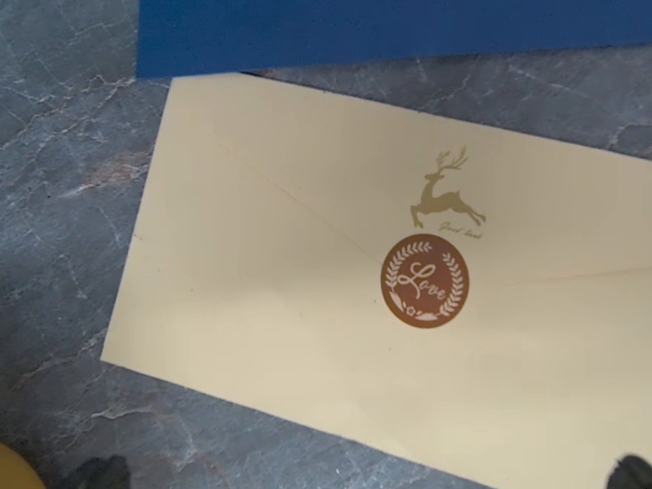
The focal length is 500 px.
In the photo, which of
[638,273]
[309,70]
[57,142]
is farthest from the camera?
[57,142]

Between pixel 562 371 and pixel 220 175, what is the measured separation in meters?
0.136

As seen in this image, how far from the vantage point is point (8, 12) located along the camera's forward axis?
0.689 feet

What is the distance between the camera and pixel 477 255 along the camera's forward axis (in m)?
0.170

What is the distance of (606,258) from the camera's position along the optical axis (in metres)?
0.160

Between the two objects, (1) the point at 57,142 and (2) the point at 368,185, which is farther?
(1) the point at 57,142

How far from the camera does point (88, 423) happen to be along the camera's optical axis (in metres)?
0.201

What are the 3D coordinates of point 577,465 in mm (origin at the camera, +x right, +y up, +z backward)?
(83, -66, -163)

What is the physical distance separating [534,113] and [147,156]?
0.144m

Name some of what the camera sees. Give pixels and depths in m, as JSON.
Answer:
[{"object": "beige envelope", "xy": [439, 373], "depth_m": 0.172}]

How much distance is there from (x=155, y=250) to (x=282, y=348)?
0.194 ft

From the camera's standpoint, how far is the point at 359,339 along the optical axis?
17.8 cm

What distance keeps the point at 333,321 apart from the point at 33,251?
12.2 cm

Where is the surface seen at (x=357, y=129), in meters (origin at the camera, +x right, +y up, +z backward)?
(0.012, 0.039, -0.178)

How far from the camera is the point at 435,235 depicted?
0.566 ft

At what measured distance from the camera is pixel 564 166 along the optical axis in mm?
163

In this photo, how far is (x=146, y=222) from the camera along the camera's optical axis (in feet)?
0.643

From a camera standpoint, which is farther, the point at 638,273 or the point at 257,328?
the point at 257,328
